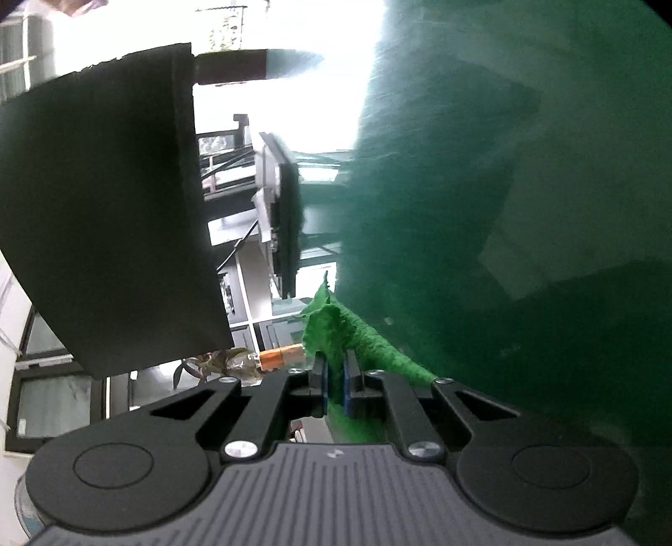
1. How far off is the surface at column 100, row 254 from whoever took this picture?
329 millimetres.
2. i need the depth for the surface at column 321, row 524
38 millimetres.
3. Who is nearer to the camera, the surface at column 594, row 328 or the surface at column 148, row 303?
The surface at column 594, row 328.
